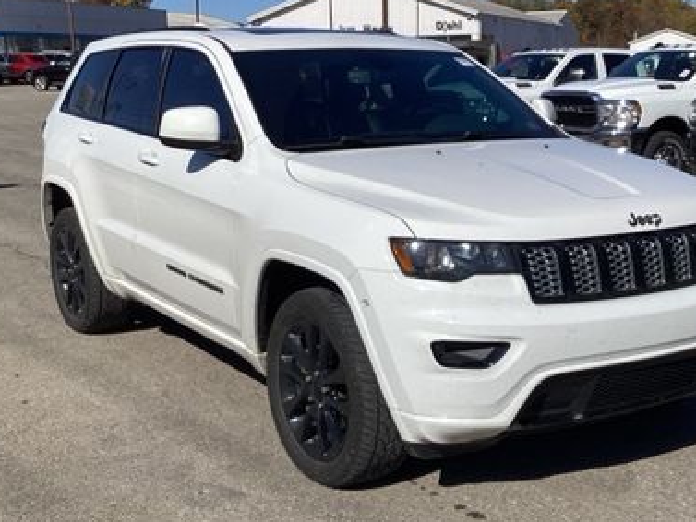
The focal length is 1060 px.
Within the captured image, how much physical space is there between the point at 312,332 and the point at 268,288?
0.42m

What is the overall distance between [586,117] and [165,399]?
9.11 m

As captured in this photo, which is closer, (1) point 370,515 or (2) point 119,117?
(1) point 370,515

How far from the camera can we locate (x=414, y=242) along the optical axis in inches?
146

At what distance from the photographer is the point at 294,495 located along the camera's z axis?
13.8 ft

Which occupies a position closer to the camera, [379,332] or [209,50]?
[379,332]

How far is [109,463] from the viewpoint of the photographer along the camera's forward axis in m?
4.62

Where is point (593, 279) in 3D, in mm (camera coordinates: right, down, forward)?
(892, 66, 3804)

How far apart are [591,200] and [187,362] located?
2878 millimetres

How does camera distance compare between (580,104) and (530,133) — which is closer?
(530,133)

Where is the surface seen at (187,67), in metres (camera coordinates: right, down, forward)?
(-0.80, -0.97, 5.44)

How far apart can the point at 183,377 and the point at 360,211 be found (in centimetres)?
226

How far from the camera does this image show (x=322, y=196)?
4132mm

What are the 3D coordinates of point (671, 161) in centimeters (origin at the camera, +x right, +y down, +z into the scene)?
(424, -131, 1375)

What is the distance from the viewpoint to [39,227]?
36.4 feet

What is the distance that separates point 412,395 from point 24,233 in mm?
7894

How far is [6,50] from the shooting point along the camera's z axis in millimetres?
76443

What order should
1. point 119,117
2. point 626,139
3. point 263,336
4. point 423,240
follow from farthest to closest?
point 626,139
point 119,117
point 263,336
point 423,240

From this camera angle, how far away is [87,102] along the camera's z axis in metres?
6.57

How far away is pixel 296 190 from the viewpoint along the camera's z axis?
427 cm

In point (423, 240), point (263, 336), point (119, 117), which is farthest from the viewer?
point (119, 117)

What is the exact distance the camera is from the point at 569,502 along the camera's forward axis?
402 centimetres

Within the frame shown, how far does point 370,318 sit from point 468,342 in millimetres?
384
